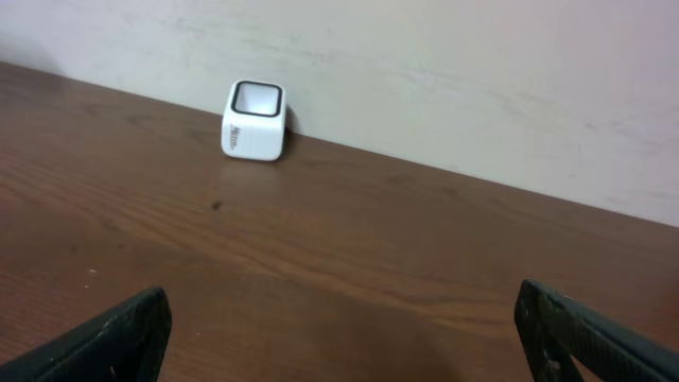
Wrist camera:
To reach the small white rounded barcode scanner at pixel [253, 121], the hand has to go left.
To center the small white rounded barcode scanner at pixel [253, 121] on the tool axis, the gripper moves 12cm to the left and 4cm down.
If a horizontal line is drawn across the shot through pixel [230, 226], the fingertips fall below it.
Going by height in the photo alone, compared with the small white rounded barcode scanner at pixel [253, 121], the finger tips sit lower.
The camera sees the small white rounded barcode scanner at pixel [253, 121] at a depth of 49cm.
